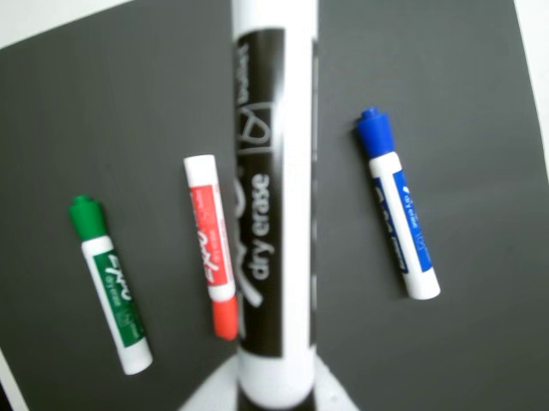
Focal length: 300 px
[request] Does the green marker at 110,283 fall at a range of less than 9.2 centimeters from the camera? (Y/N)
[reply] N
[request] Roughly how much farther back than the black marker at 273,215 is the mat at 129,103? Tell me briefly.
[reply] Roughly 13.4 centimeters farther from the camera.
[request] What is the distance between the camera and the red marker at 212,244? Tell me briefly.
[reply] Around 18.5 centimeters.
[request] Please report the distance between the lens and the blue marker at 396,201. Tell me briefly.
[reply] The blue marker at 396,201 sits about 17.7 centimeters away.
